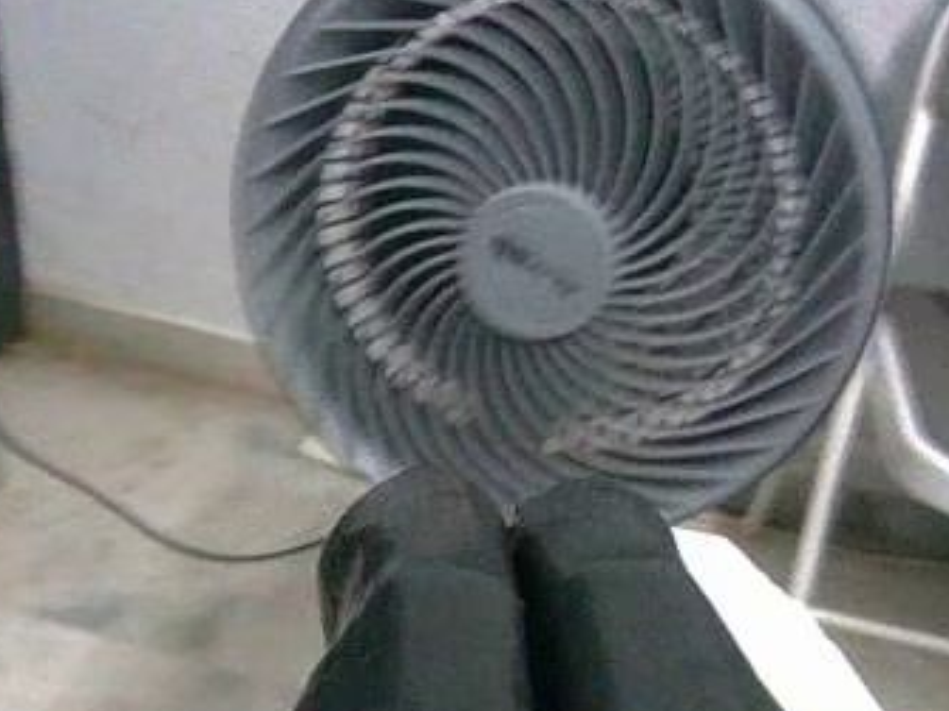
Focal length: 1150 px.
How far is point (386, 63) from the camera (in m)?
0.43
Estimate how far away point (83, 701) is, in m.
1.07
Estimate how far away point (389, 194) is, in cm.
45.5
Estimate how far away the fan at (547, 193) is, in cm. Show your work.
True size ≈ 24.5 cm
Endpoints: (235, 172), (888, 216)
Size in the image = √((888 − 235)² + (216 − 172)²) = 654 px
Depth = focal length × true size ÷ size in the image = 1150 × 24.5 ÷ 654 = 43.1 cm
